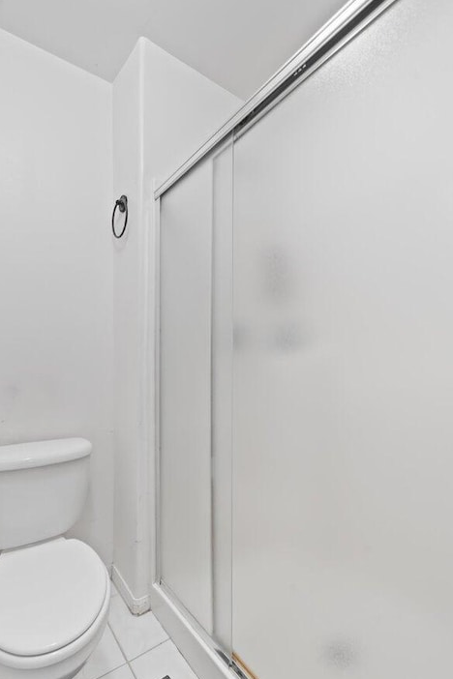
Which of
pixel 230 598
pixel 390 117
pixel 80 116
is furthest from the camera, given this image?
pixel 80 116

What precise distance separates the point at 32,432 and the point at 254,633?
107 cm

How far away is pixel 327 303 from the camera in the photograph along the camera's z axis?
2.71 feet

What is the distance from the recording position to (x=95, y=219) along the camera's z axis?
1.67 metres

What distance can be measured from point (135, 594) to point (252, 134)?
1.69m

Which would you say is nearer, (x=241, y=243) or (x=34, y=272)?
(x=241, y=243)

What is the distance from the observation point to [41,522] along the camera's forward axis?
48.9 inches

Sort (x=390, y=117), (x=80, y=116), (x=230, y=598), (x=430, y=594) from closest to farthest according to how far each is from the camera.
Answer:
(x=430, y=594) → (x=390, y=117) → (x=230, y=598) → (x=80, y=116)

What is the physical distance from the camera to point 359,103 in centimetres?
79

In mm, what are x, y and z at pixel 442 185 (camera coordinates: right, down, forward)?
(350, -248, 656)

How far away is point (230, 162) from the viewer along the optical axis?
1159 mm

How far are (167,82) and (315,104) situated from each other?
101 cm

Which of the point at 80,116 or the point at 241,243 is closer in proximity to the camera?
the point at 241,243

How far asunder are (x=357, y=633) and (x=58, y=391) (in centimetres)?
131

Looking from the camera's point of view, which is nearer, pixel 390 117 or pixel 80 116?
pixel 390 117

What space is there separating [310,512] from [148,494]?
2.74ft

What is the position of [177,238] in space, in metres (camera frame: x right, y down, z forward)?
(-0.19, -0.37, 1.42)

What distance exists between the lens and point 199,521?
1.22m

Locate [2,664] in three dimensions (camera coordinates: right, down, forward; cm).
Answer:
(-52, 75, 76)

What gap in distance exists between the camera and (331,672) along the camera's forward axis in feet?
2.51

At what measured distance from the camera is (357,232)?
781mm

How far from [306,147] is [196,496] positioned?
1.08 m

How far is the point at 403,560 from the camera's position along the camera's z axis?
2.17 feet
